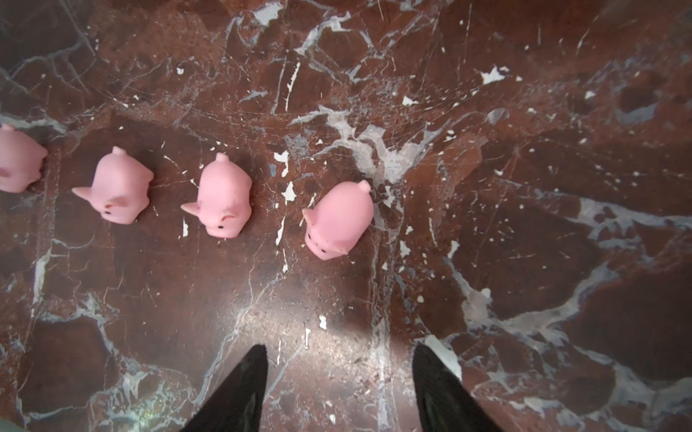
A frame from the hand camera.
Prompt: Answer right or left: which side of the pink pig at x=116, y=194 is the gripper on in the image?
Response: Right

Prompt: Relative to the small pig toy at x=340, y=218, tell me if the pink pig at x=116, y=194 is right or left in the image.
Response: Left

